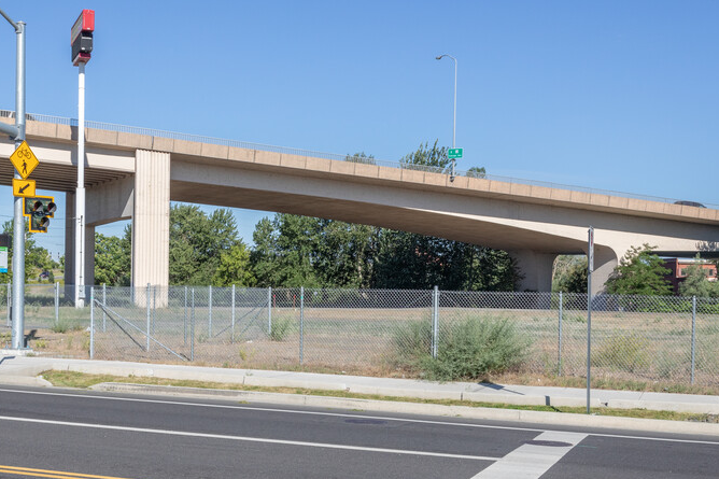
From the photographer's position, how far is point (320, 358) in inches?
832

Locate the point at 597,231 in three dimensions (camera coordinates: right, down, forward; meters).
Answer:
(15.00, -0.42, 57.17)

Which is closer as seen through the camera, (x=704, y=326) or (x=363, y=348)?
(x=363, y=348)

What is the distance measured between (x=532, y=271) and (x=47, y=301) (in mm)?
34908

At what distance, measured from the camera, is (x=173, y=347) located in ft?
75.9

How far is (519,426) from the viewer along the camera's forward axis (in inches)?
521

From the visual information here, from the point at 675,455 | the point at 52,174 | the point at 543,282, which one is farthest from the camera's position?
the point at 543,282

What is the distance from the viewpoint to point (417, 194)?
53.4 meters

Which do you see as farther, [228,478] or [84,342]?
[84,342]

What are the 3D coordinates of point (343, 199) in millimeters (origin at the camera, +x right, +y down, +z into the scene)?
(-949, -2309, 51540)

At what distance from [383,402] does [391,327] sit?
312 inches

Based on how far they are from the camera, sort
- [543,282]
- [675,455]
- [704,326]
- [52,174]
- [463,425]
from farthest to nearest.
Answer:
[543,282], [52,174], [704,326], [463,425], [675,455]

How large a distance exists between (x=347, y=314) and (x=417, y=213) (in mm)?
17059

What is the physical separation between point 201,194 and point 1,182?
12323mm

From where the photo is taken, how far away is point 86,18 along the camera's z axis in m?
41.3

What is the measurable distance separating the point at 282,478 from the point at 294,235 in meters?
68.3

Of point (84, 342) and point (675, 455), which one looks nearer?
point (675, 455)

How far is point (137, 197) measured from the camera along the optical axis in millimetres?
45441

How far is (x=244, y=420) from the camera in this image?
41.6 ft

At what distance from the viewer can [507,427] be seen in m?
13.0

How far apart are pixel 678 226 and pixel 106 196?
3654 cm

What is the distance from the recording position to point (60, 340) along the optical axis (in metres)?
25.1

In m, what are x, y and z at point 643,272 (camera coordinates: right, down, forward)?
(17.03, 2.07, 54.63)
